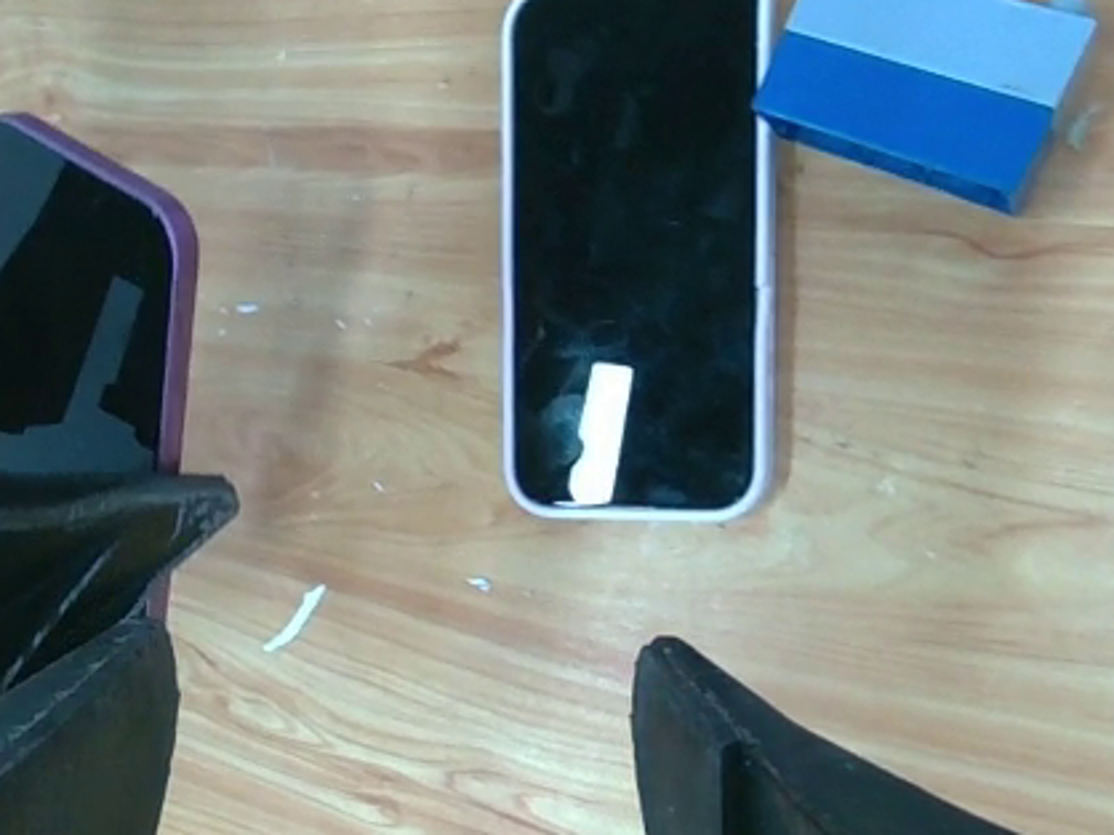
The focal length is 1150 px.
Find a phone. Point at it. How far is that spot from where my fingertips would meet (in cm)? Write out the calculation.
Where the fingertips would meet: at (398, 647), depth ≈ 14.9 cm
Phone: at (640, 182), depth ≈ 30.9 cm
Ahead = object depth - fingertip depth = 30.9 - 14.9 = 16.0 cm
Right of the fingertips ≈ 5.9 cm
Down from the fingertips ≈ -10.6 cm
Total distance = √(ahead² + right² + down²) = √(16.0² + 5.9² + (-10.6)²) = 20.1 cm
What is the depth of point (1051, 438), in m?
0.275
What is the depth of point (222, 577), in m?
0.401
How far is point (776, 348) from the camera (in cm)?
30.1
